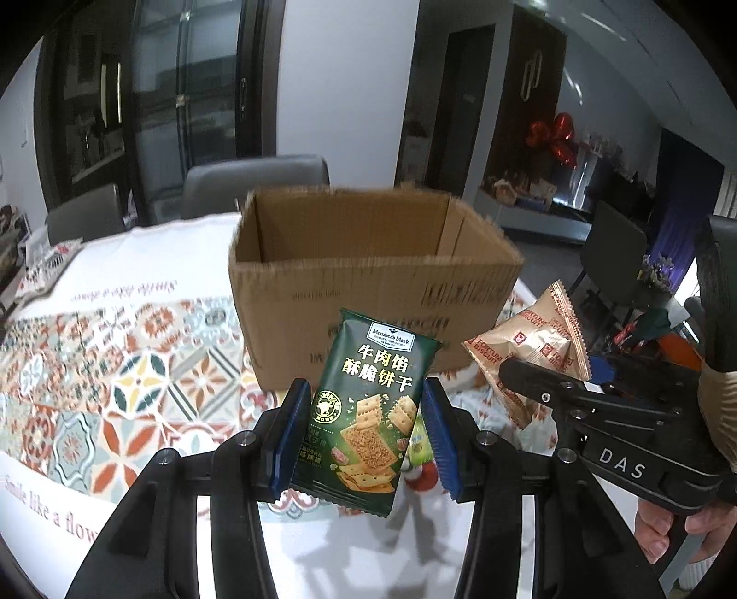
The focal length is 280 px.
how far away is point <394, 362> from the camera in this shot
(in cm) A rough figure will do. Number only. 12
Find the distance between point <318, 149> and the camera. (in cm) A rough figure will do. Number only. 115
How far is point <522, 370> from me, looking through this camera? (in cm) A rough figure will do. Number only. 13
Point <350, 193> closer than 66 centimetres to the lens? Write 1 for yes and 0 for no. 1
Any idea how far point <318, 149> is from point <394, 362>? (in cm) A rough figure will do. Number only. 132
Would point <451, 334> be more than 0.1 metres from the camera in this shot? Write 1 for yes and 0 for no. 1
